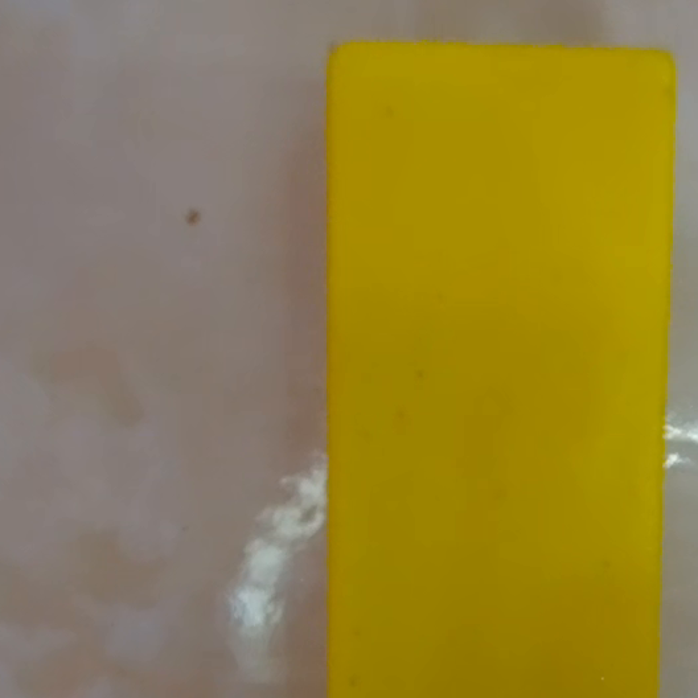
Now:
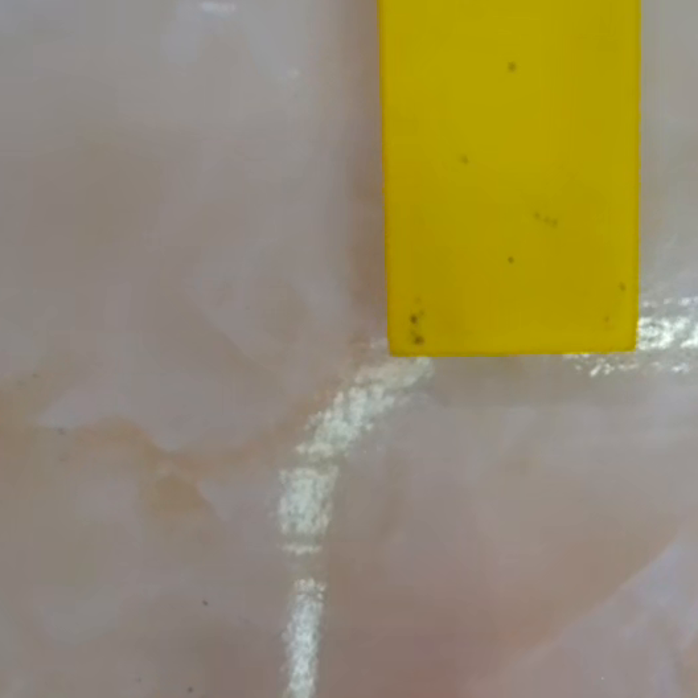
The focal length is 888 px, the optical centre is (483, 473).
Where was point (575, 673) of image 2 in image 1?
out of view
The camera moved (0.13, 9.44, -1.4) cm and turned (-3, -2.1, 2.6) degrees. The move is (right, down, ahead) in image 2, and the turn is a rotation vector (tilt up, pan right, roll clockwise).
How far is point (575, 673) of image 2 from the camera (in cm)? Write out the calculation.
Match in image 1: out of view, so can't triangulate
Depth by eye ≈ 12.7 cm
